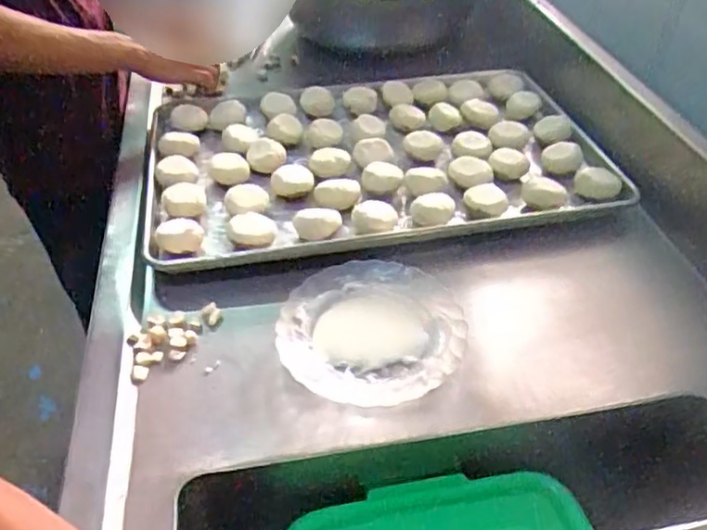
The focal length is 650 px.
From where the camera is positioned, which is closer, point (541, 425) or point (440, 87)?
point (541, 425)

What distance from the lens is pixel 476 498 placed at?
0.594m

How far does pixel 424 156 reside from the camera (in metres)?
0.956

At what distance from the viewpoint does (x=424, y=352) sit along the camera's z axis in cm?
64.2

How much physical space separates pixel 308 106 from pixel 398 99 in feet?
0.535

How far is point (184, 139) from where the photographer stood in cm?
92.5

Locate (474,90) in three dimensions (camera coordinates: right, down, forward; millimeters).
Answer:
(213, -307, 1138)

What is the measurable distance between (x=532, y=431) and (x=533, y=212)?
1.041 ft

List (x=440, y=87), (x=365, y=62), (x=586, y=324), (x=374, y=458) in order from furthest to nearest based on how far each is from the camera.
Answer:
(x=365, y=62), (x=440, y=87), (x=586, y=324), (x=374, y=458)

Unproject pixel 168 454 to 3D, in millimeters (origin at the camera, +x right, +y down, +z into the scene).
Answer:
(-162, 166, 565)

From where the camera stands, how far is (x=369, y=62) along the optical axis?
1.434 meters

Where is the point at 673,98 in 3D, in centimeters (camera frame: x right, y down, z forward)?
(51.9, -27.0, 105.1)

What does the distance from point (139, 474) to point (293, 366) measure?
0.167 metres

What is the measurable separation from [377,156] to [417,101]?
0.202 m

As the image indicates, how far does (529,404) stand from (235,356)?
0.290 meters

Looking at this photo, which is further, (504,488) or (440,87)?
(440,87)

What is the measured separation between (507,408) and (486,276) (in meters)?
0.201

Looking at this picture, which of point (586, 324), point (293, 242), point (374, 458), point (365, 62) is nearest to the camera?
point (374, 458)

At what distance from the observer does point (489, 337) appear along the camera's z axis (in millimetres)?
640

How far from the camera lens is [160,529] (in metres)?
0.539

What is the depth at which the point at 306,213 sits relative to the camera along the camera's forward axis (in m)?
0.804

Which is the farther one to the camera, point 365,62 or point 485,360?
point 365,62

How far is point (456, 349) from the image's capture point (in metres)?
0.629
